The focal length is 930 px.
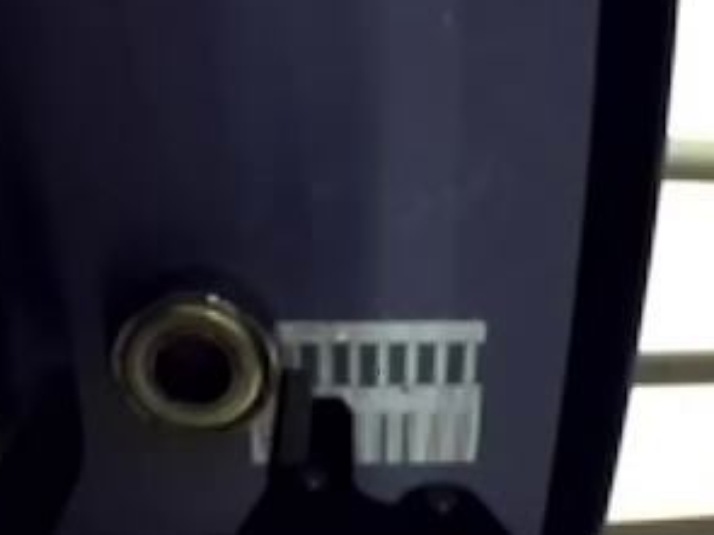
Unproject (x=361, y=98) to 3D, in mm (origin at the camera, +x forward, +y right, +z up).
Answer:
(170, 1, 31)

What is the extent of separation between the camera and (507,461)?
0.205m

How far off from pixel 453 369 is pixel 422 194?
4.0cm

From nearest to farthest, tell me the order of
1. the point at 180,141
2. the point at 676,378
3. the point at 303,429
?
the point at 303,429 → the point at 180,141 → the point at 676,378

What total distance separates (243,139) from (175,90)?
0.052 feet

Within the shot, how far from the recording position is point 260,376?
0.183 metres

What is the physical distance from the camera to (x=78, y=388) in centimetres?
19.5

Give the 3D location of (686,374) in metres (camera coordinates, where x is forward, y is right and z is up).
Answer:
(0.207, 0.077, -0.024)

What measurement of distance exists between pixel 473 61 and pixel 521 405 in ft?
0.249

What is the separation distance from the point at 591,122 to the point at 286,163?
59mm

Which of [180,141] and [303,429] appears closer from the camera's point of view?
[303,429]

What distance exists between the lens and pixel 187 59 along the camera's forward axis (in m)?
0.167

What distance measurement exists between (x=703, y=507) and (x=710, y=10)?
0.409ft

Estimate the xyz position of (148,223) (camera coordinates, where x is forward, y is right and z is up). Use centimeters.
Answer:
(18.0, -4.1, 0.9)

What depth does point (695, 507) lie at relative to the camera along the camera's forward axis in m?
0.221

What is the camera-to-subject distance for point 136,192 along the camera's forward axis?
0.581ft

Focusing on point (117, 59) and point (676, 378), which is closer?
point (117, 59)

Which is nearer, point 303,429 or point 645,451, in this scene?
point 303,429

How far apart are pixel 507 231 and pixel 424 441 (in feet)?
0.170

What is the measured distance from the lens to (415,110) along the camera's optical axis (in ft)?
0.562

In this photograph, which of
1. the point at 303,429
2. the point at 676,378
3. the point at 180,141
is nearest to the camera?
the point at 303,429

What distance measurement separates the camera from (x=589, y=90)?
170 mm

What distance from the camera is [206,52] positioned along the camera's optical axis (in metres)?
0.166
